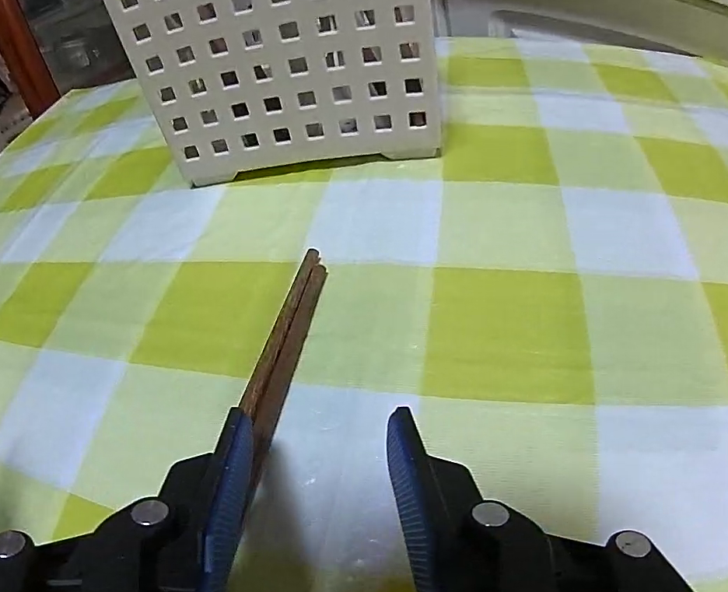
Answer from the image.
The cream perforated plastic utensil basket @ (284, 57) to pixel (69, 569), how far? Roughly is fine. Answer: 8 in
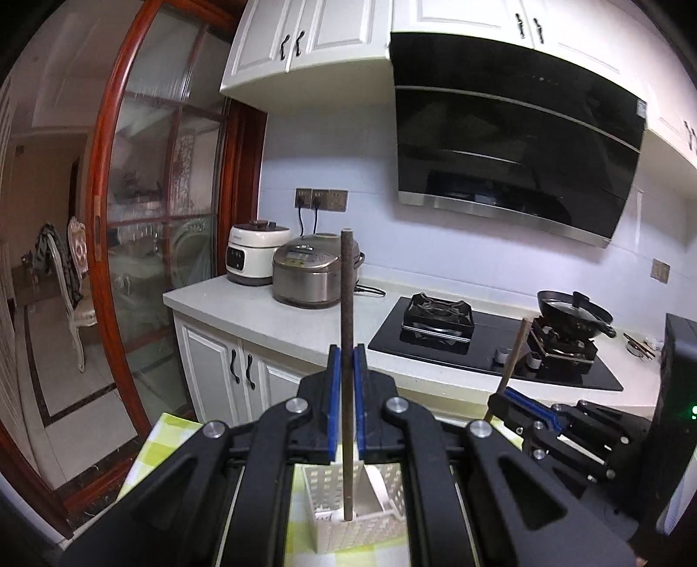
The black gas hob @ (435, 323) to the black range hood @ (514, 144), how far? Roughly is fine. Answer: 25 in
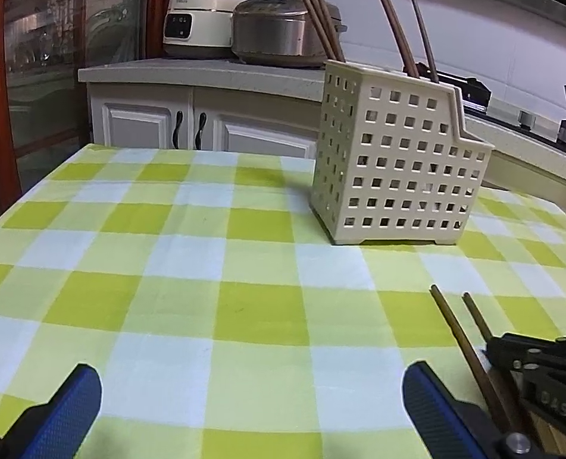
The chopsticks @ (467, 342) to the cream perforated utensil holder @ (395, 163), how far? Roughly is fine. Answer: 6 in
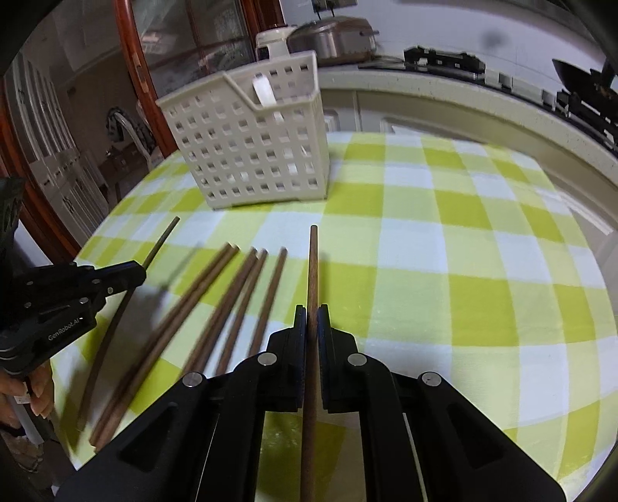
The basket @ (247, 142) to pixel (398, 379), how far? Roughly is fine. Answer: 8 in
